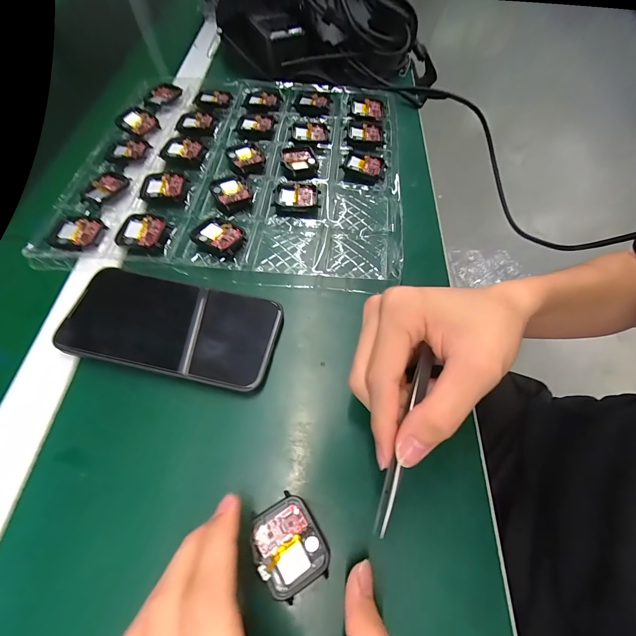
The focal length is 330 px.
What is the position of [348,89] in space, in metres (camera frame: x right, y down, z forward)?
(0.040, -0.303, 0.436)

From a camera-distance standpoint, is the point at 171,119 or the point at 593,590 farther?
the point at 171,119

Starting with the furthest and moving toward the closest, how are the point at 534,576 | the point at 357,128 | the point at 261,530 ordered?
1. the point at 357,128
2. the point at 534,576
3. the point at 261,530

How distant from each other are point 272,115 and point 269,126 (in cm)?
2.5

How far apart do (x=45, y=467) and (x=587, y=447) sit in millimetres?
460

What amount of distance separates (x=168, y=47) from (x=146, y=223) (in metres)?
1.278

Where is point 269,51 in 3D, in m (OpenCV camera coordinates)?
(-0.064, -0.351, 0.433)

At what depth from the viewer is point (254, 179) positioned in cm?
35.1

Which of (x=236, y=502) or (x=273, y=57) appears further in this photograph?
(x=273, y=57)

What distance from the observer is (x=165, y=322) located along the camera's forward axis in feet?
0.845

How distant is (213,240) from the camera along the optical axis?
0.298 meters

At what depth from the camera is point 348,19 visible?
0.419 metres

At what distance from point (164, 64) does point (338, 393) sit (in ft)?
5.105

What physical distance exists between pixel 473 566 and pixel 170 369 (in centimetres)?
23.9

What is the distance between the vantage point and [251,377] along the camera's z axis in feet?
0.776

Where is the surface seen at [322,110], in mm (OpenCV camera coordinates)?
(6, -264, 419)

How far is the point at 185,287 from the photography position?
0.896 ft

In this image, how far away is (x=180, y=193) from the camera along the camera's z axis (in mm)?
334

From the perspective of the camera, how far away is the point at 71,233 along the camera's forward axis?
0.310m

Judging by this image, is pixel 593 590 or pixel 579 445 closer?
pixel 593 590

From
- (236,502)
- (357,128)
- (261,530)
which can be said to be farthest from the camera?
(357,128)

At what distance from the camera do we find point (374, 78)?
0.439 metres

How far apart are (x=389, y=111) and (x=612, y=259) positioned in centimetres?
29.7
